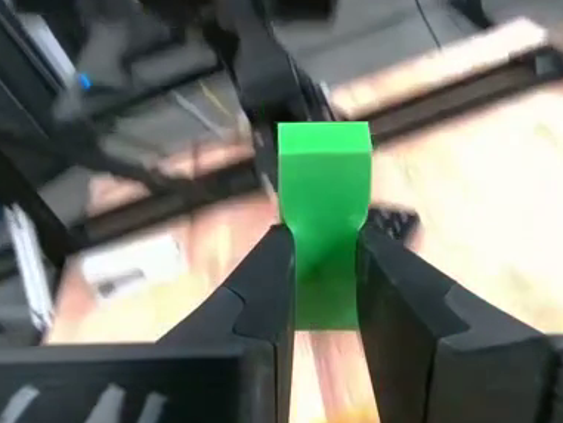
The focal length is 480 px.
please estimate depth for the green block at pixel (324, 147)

101 mm.

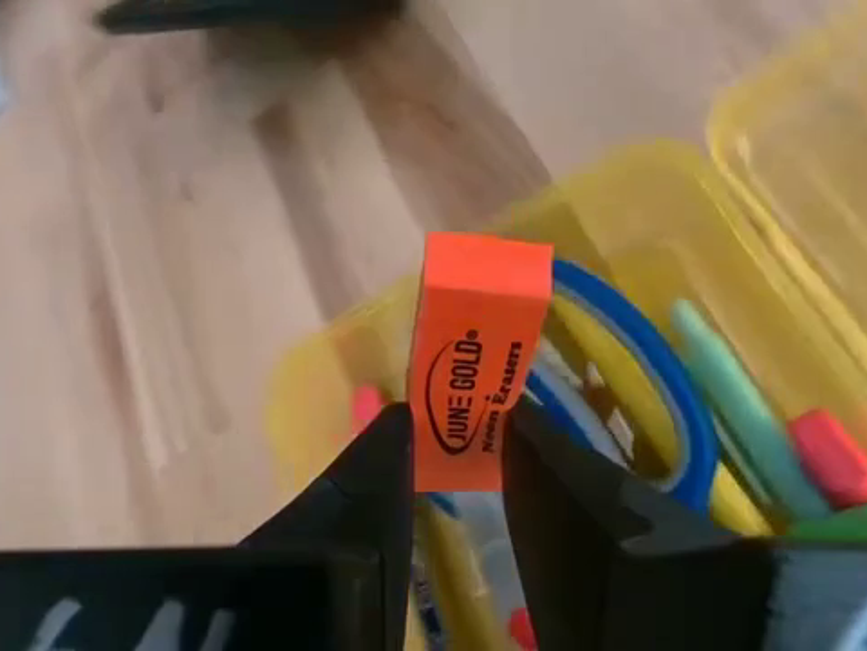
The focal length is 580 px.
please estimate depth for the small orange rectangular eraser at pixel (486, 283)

85 mm.

